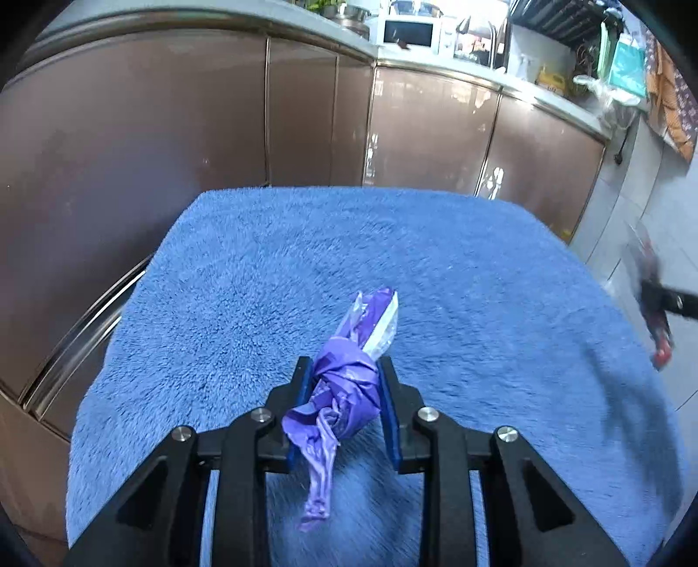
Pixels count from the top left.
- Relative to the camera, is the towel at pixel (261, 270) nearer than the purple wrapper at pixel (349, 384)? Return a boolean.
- false
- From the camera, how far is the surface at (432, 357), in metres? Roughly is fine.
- approx. 0.18 m
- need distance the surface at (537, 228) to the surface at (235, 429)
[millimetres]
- approx. 488 mm
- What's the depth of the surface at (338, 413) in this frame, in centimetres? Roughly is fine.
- approx. 9 cm
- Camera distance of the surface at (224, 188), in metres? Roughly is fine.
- approx. 0.38 m
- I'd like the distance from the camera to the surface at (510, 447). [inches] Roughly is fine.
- approx. 2 in
